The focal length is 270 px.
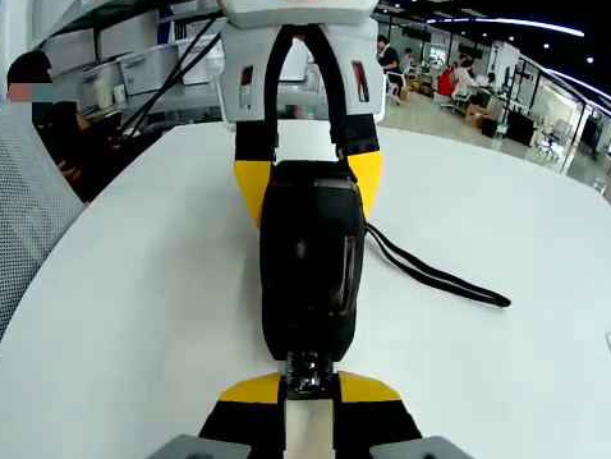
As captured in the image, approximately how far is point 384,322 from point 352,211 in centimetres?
8.7

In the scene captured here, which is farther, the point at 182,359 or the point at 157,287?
the point at 157,287

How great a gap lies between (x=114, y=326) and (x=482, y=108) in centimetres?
496.3

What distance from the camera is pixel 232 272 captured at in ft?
0.595

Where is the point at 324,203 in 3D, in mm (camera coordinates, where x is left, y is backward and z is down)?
(-7, -104, -10)

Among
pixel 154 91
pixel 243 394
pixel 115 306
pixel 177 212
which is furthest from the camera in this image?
pixel 154 91

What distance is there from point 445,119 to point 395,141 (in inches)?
162.51

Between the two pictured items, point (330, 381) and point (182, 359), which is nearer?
point (330, 381)

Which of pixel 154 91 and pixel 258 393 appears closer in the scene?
pixel 258 393

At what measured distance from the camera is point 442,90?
4.088 meters

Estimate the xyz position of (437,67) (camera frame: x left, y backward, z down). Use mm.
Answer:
(-2717, -4426, -3464)

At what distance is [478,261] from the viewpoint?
0.652 feet

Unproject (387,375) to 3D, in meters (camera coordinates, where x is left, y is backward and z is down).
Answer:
(-0.045, -0.127, 0.079)

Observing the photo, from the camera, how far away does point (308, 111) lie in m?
0.876

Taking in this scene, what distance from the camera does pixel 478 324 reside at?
5.92 inches

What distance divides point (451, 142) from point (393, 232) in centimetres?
34.6

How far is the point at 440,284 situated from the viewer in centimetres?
17.5

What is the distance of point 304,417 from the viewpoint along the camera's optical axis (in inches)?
4.29

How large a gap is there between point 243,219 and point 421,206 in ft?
0.571

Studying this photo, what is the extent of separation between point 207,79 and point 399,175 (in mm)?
1075

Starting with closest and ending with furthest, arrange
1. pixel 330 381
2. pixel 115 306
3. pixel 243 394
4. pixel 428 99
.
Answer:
pixel 243 394, pixel 330 381, pixel 115 306, pixel 428 99

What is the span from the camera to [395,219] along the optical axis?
0.238 metres

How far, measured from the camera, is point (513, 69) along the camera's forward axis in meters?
3.141
